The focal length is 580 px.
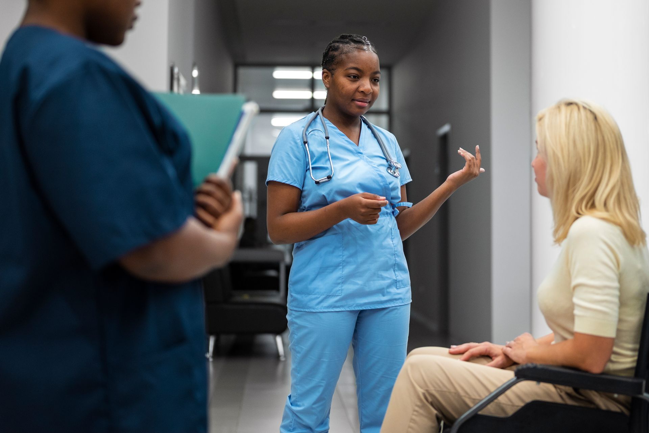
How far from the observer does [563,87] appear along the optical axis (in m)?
3.78

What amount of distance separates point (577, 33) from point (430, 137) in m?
3.35

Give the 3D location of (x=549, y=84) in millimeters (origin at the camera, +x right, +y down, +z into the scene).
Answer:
(1574, -925, 4078)

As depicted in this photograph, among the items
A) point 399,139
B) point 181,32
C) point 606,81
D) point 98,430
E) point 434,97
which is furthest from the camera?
point 399,139

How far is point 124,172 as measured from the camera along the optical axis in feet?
2.10

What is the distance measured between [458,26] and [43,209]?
550 cm

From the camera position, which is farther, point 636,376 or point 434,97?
point 434,97

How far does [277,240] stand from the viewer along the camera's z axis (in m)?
1.73

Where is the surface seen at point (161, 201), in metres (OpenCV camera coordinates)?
(-0.18, -0.02, 0.66)

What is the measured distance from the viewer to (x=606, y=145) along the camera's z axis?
4.44 ft

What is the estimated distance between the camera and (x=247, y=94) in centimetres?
1008

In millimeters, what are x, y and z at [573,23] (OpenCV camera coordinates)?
(1533, -1186, 3578)

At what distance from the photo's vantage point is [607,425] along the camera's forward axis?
52.2 inches

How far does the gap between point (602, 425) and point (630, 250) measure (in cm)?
40

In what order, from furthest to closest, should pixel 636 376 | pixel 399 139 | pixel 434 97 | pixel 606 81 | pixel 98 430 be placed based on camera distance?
pixel 399 139 > pixel 434 97 > pixel 606 81 > pixel 636 376 > pixel 98 430

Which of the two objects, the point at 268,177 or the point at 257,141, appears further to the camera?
the point at 257,141

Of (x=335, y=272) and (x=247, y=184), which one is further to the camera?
(x=247, y=184)

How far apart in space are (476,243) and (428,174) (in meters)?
2.08

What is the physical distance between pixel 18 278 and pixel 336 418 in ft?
8.79

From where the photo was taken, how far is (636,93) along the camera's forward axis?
2834mm

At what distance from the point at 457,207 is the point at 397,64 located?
4.44 metres

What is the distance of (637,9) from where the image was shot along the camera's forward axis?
2.81 meters

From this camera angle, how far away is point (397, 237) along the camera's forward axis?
5.79ft
